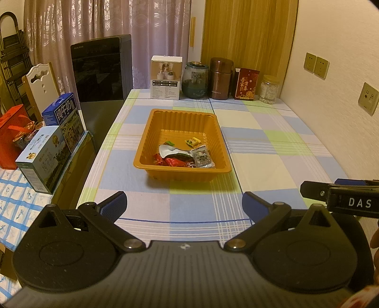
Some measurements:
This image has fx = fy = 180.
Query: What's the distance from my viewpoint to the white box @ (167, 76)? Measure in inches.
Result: Approximately 28.2 in
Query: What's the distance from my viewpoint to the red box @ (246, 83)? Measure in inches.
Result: Approximately 31.0 in
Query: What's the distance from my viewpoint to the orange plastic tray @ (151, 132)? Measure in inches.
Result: Approximately 19.7 in
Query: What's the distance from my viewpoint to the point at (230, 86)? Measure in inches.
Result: Approximately 33.8 in
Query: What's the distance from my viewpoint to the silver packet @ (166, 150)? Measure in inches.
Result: Approximately 18.1 in
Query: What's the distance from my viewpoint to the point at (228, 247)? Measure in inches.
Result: Approximately 2.3 in
